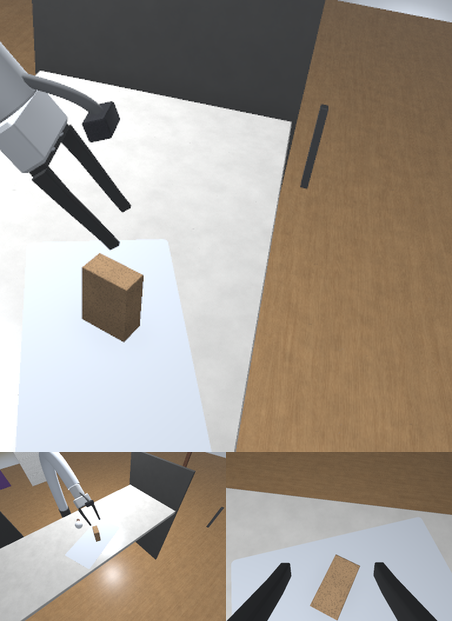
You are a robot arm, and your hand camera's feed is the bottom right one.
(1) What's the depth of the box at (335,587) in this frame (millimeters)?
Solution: 178mm.
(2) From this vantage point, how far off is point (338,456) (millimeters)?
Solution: 1584mm.
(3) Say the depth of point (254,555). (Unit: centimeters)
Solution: 28.0cm.
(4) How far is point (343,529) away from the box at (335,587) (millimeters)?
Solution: 157mm.
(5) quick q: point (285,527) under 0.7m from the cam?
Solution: Yes.
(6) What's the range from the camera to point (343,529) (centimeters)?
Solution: 31.4cm.
